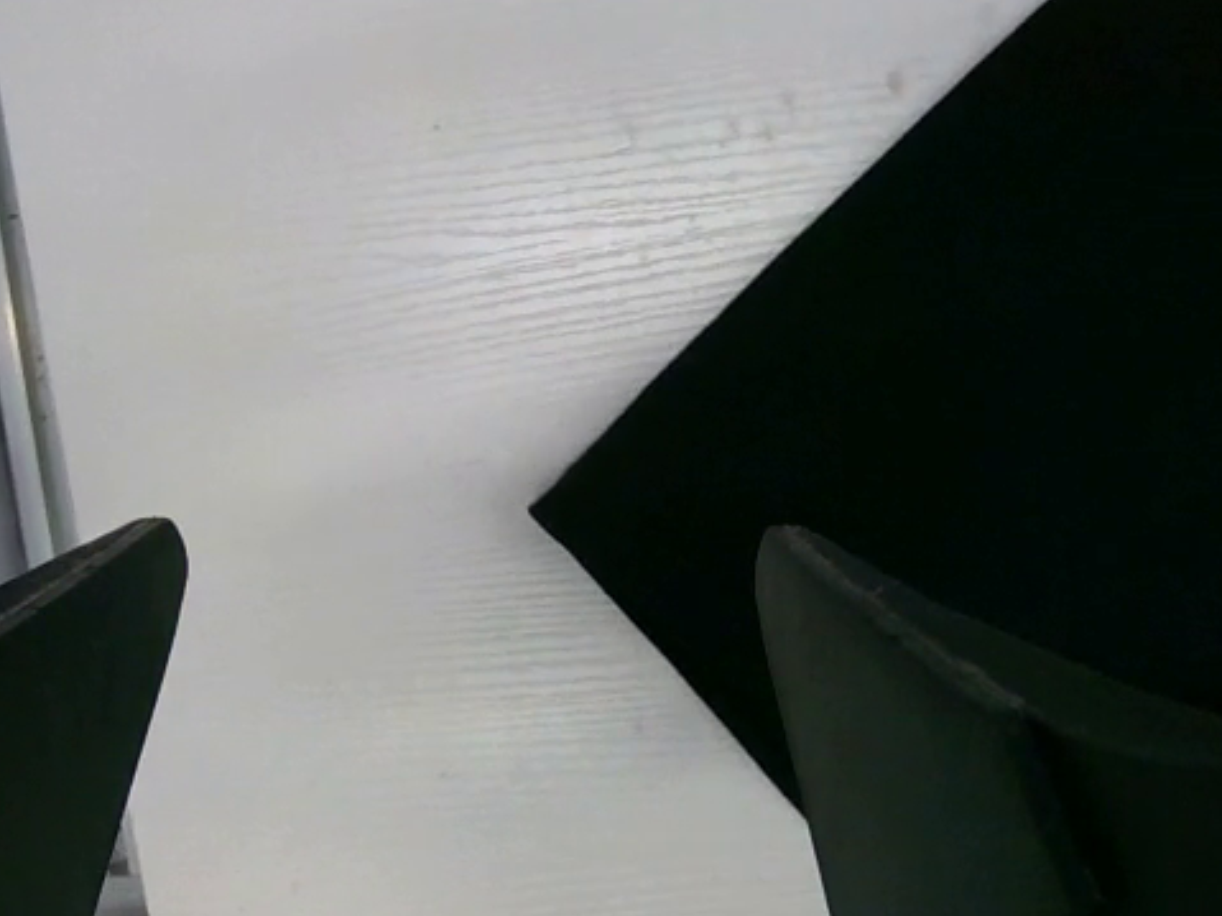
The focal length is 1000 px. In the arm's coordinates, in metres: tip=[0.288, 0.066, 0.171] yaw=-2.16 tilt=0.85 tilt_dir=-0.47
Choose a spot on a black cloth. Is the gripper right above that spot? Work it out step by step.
Black cloth: pixel (1029, 373)
Where the gripper would land: (562, 461)
Offset right in the image ≈ 0.133 m
Offset up in the image ≈ 0.028 m
Image right, in the arm's axes = (cos(yaw), sin(yaw)) = (cos(-2.16), sin(-2.16)) = (-0.556, -0.831)
Image up, in the arm's axes = (-sin(yaw), cos(yaw)) = (0.831, -0.556)
Move = offset right × image right + offset up × image up = 0.133 × (-0.556, -0.831) + 0.028 × (0.831, -0.556) = (-0.051, -0.126) m
Target = tip + move = (0.288, 0.066) + (-0.051, -0.126) = (0.237, -0.060) m
Distance to move = √((-0.051)² + (-0.126)²) = 0.136 m
Lined up (within 0.02 m)? 0.136 ≥ 0.02, so no
